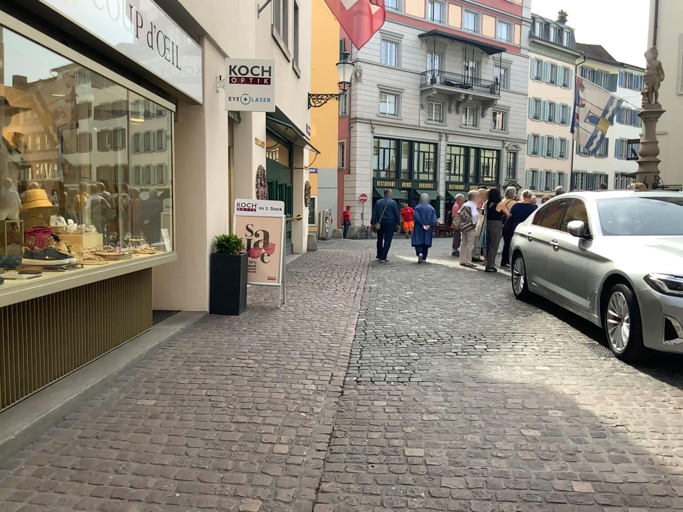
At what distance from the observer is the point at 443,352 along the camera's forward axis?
496 centimetres

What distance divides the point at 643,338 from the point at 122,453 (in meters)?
3.76

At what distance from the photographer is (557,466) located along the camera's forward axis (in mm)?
2820

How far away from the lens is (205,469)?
285 centimetres

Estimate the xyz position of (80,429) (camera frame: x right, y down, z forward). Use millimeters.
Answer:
(-1477, 1000, 3277)

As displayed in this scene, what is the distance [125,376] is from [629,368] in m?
3.86

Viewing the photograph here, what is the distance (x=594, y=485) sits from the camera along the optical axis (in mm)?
2629

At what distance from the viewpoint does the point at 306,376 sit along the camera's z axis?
439 centimetres

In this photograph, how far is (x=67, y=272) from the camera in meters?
3.58

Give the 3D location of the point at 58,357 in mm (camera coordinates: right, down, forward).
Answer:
(-1841, 672, 3768)

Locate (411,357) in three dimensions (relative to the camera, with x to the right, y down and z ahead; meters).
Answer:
(0.64, 0.86, 4.84)

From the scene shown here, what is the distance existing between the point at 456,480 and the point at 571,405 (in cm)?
129

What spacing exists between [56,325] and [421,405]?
8.00ft

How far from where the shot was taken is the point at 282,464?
116 inches

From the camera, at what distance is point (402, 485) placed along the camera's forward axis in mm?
2727

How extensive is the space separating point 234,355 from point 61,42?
269cm

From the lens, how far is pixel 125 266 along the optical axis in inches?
166
